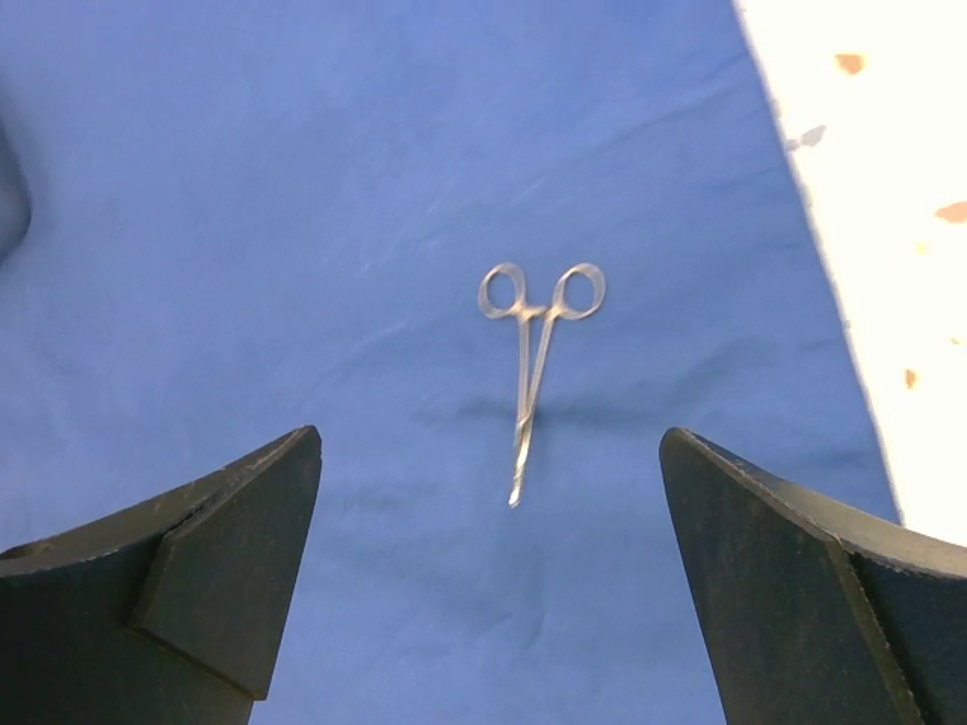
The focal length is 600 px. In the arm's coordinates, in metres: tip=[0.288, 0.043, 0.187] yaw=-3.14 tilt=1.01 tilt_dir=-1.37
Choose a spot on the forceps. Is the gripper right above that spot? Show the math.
Forceps: pixel (529, 370)
Going straight down, the gripper lands at: (590, 438)
Offset right in the picture ~ -0.031 m
Offset up in the picture ~ 0.035 m
Picture right, in the arm's axes = (cos(yaw), sin(yaw)) = (cos(-3.14), sin(-3.14)) = (-1.000, -0.002)
Picture up, in the arm's axes = (-sin(yaw), cos(yaw)) = (0.002, -1.000)
Move = offset right * picture right + offset up * picture up = -0.031 * (-1.000, -0.002) + 0.035 * (0.002, -1.000) = (0.031, -0.035) m
Target = tip + move = (0.288, 0.043) + (0.031, -0.035) = (0.319, 0.008) m
Distance to move = sqrt(0.031**2 + (-0.035)**2) = 0.047 m
Lined up (within 0.02 m)? 0.047 >= 0.02, so no
